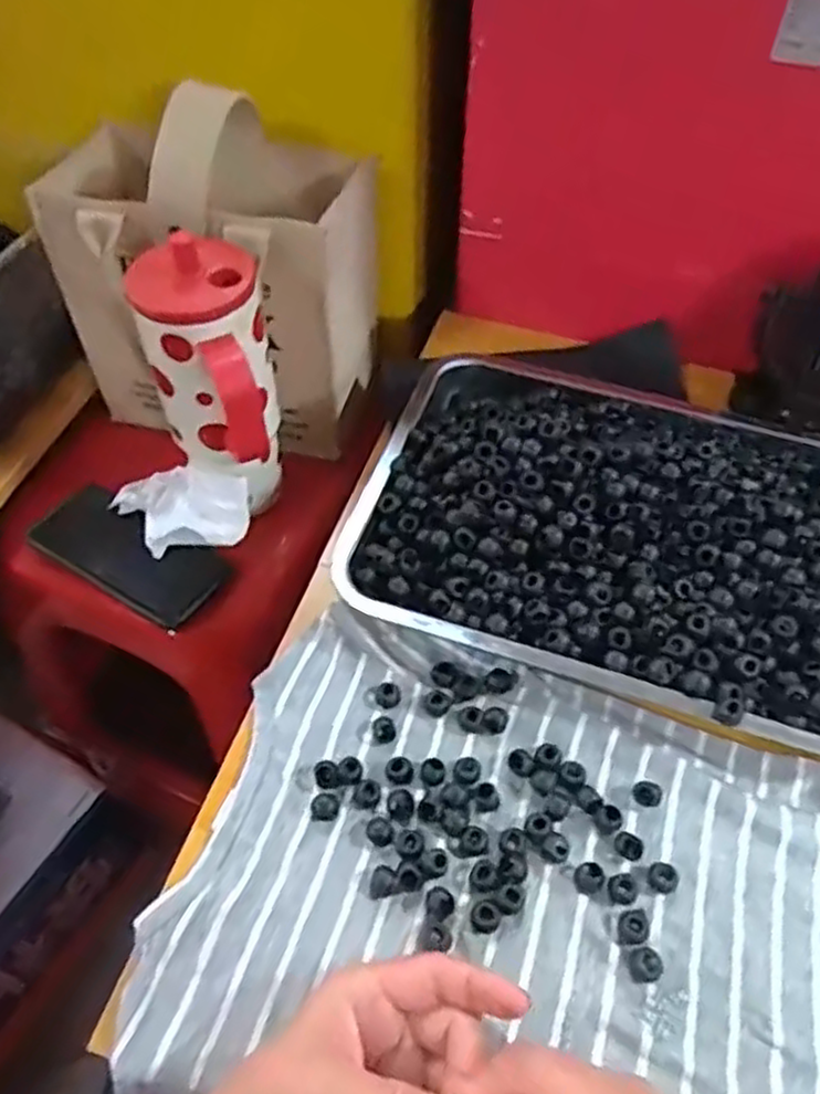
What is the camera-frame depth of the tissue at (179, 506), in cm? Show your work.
Edge pixels: (109, 506), (247, 481)
Real span across the view ≈ 11.4 cm
Span in the image = √((247 − 109)² + (506 − 481)²) = 140 px
Focal length ≈ 800 px
Distance = focal length × real span ÷ span in the image = 800 × 11.4 ÷ 140 = 65.1 cm
